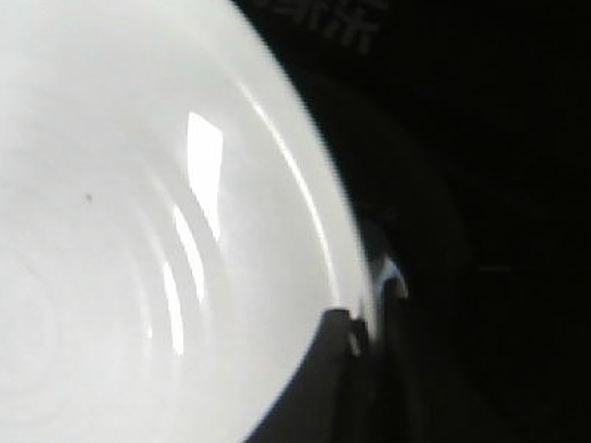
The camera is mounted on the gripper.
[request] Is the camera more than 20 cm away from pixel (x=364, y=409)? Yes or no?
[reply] No.
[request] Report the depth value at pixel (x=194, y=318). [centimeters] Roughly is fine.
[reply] 14 cm.
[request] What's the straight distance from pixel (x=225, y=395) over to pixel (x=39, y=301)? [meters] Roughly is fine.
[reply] 0.04 m.
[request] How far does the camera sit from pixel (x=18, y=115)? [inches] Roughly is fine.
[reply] 6 in.
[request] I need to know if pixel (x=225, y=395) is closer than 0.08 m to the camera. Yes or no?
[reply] No.
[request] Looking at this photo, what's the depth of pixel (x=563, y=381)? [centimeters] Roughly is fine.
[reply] 17 cm.
